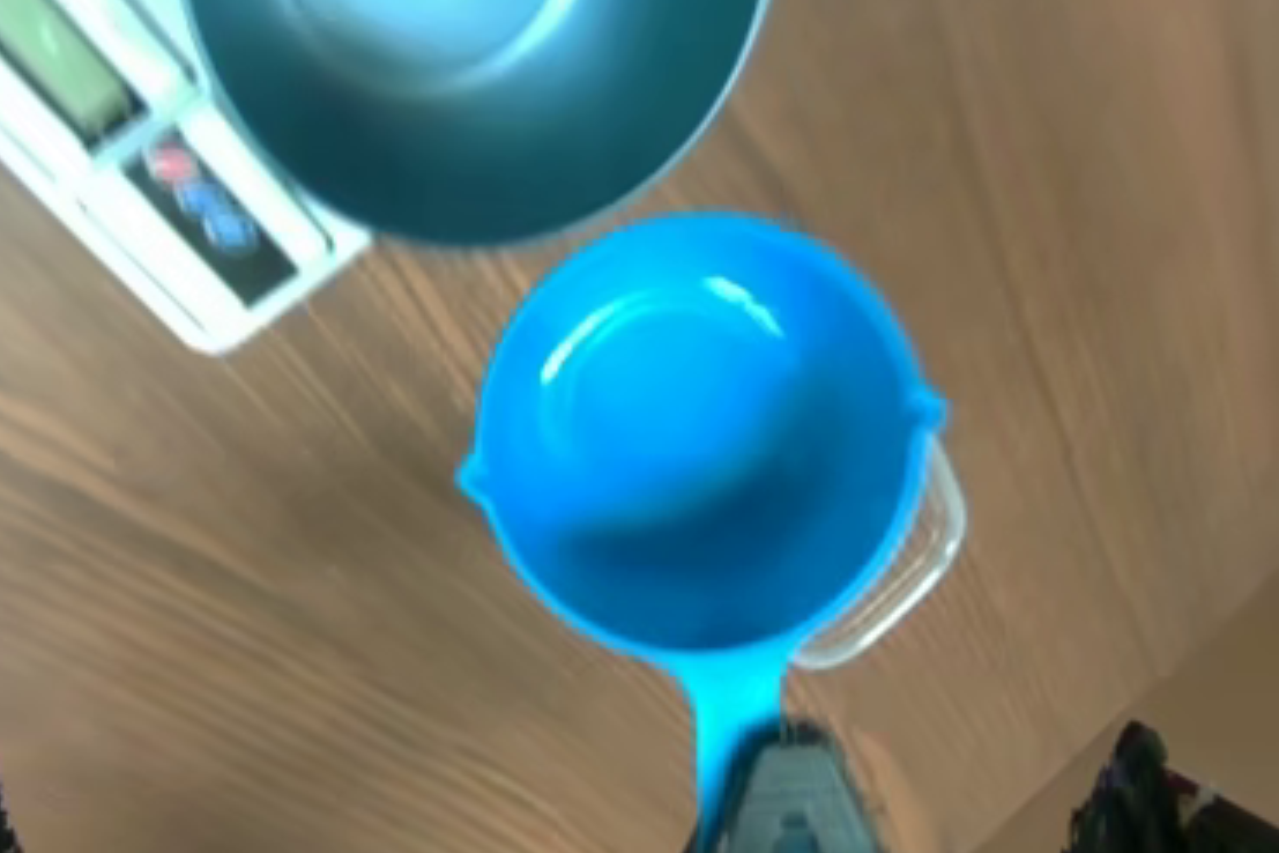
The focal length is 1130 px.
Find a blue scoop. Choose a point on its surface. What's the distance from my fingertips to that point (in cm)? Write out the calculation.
Where the fingertips would meet: pixel (551, 813), depth ~ 9.5 cm
Blue scoop: pixel (691, 476), depth ~ 23.7 cm
Ahead = object depth - fingertip depth = 23.7 - 9.5 = 14.2 cm
Right of the fingertips ~ 2.8 cm
Down from the fingertips ~ -2.1 cm
Straight-line distance = sqrt(ahead**2 + right**2 + down**2) = sqrt(14.2**2 + 2.8**2 + (-2.1)**2) = 14.6 cm
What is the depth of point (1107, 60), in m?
0.550
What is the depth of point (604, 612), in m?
0.222
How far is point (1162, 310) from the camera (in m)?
0.663
